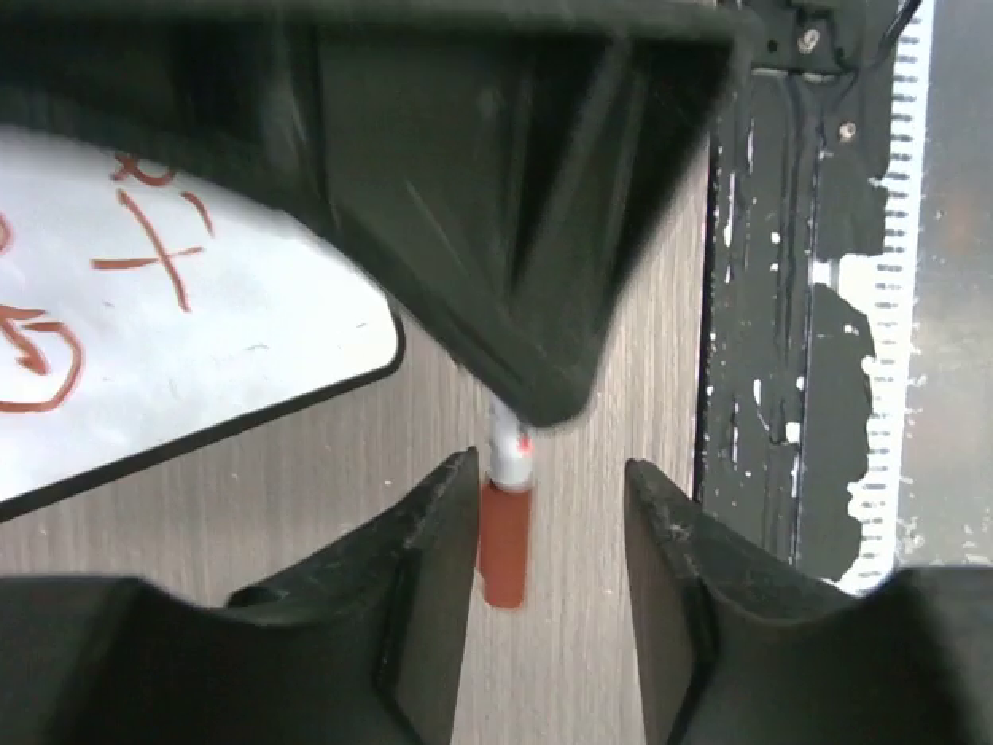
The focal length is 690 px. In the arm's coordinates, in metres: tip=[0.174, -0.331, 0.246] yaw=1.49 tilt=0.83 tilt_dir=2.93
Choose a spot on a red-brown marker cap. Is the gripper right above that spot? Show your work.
Red-brown marker cap: pixel (506, 508)
Spot straight below the gripper: (493, 397)
Offset right in the picture ≈ -0.009 m
Offset up in the picture ≈ -0.009 m
Picture right, in the arm's axes = (cos(yaw), sin(yaw)) = (cos(1.49), sin(1.49)) = (0.081, 0.997)
Picture up, in the arm's axes = (-sin(yaw), cos(yaw)) = (-0.997, 0.081)
Move = offset right · picture right + offset up · picture up = -0.009 · (0.081, 0.997) + (-0.009) · (-0.997, 0.081) = (0.008, -0.010) m
Target = tip + move = (0.174, -0.331) + (0.008, -0.010) = (0.182, -0.341) m
Length of the move = √(0.008² + (-0.010)²) = 0.013 m
Lined up (within 0.02 m)? 0.013 < 0.02, so yes
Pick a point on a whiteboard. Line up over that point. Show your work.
Whiteboard: pixel (121, 309)
Spot straight below the gripper: (493, 397)
Offset right in the picture ≈ -0.133 m
Offset up in the picture ≈ 0.039 m
Picture right, in the arm's axes = (cos(yaw), sin(yaw)) = (cos(1.49), sin(1.49)) = (0.081, 0.997)
Picture up, in the arm's axes = (-sin(yaw), cos(yaw)) = (-0.997, 0.081)
Move = offset right · picture right + offset up · picture up = -0.133 · (0.081, 0.997) + 0.039 · (-0.997, 0.081) = (-0.050, -0.129) m
Target = tip + move = (0.174, -0.331) + (-0.050, -0.129) = (0.124, -0.460) m
Length of the move = √((-0.050)² + (-0.129)²) = 0.138 m
Lined up before moving (within 0.02 m)? 0.138 ≥ 0.02, so no
